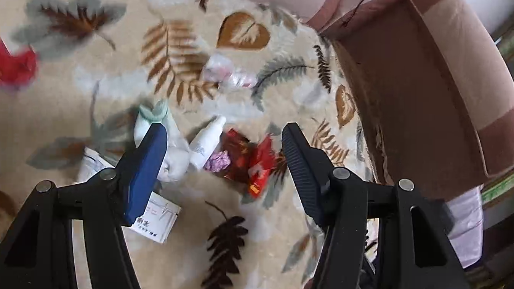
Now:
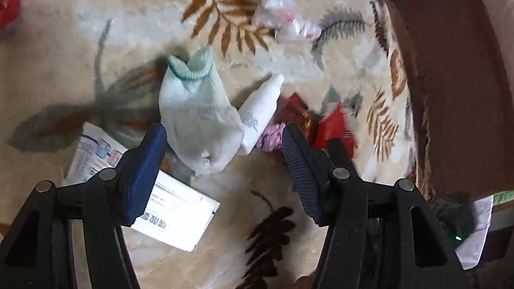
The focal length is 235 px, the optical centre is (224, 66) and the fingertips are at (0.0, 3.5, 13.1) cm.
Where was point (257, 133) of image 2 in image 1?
[204, 158]
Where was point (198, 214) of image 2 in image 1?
[165, 215]
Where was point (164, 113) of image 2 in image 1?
[137, 143]
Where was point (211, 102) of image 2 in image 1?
[168, 135]
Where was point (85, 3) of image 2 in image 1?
[81, 68]
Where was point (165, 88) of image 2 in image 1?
[138, 127]
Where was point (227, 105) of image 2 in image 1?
[179, 136]
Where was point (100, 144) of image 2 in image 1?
[96, 162]
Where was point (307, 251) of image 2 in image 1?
[264, 254]
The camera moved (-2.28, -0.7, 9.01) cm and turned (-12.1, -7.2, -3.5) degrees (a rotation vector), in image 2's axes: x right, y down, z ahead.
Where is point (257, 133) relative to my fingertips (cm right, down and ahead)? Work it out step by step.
In image 1: (204, 158)
Lens distortion: too large to triangulate
Estimated depth ≈ 19.6 cm
Right of the camera ≈ 2.8 cm
Down from the camera ≈ 5.8 cm
Offset = (right, down, depth) - fingertips = (2.8, 5.8, 19.6) - (0.0, 3.5, 13.1) = (2.8, 2.3, 6.5) cm
Between the fingers? no
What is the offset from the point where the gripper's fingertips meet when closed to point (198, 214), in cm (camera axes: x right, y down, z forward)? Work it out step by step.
In image 1: (165, 215)
Lens distortion: too large to triangulate
Estimated depth ≈ 15.6 cm
Right of the camera ≈ -2.1 cm
Down from the camera ≈ 11.6 cm
Offset = (right, down, depth) - fingertips = (-2.1, 11.6, 15.6) - (0.0, 3.5, 13.1) = (-2.1, 8.1, 2.5) cm
Between the fingers? no
